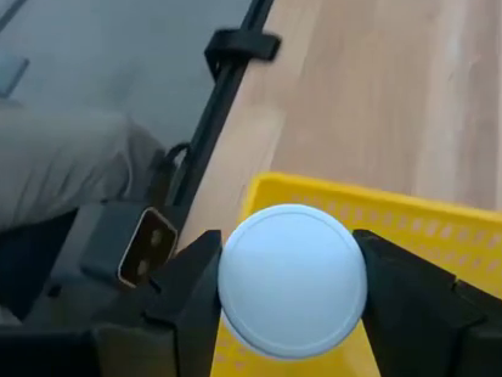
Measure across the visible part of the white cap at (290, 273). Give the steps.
True size ≈ 3.8 cm
Opposite edges: (280, 206), (304, 358)
Apparent size = sqrt((304 - 280)^2 + (358 - 206)^2) = 154 px
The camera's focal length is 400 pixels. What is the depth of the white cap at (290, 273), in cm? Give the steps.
Depth = focal length * true size / apparent size = 400 * 3.8 / 154 = 9.9 cm
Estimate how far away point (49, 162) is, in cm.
57.1
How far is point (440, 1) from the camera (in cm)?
32.4
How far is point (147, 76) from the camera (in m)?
1.475
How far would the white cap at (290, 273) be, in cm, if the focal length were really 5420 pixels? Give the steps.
Depth = focal length * true size / apparent size = 5420 * 3.8 / 154 = 133.7 cm
